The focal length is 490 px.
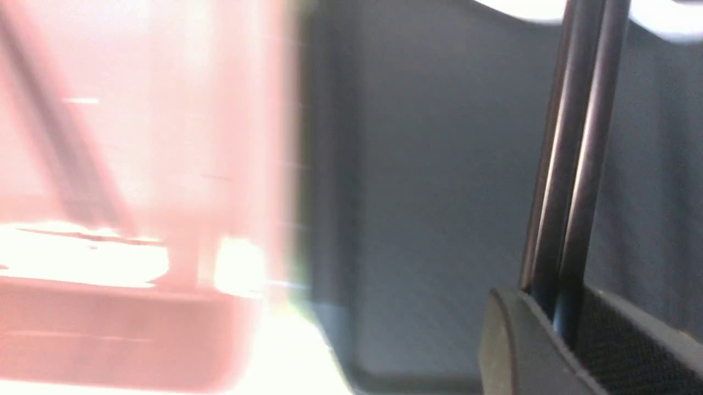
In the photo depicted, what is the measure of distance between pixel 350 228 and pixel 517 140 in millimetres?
135

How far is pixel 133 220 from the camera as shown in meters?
0.313

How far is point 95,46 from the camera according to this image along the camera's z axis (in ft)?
1.003

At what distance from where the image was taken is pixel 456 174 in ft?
1.128

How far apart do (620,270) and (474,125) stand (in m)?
0.161

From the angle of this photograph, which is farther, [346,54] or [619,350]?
[346,54]

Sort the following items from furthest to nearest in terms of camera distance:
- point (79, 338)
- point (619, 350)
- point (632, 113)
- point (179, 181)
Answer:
point (632, 113)
point (179, 181)
point (79, 338)
point (619, 350)

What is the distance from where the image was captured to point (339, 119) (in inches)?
12.91

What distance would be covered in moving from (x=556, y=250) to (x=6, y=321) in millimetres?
291

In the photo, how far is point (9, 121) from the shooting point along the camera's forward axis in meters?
0.297

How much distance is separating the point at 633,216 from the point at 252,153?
0.286 m

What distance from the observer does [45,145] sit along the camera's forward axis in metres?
0.302

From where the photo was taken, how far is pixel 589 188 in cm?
11.7

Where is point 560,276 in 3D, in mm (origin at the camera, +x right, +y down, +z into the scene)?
(50, 17, 120)

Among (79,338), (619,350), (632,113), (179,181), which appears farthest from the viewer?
(632,113)

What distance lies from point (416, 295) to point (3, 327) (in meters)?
0.245

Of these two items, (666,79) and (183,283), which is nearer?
(183,283)

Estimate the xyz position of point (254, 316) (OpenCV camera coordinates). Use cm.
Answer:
(-6.6, 7.5, 33.0)

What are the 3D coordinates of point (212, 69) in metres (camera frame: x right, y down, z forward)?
(-0.090, -0.086, 0.317)

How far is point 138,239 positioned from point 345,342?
0.495ft

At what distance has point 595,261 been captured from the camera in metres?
0.371

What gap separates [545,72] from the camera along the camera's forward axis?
0.355 metres

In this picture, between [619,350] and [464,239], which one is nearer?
[619,350]
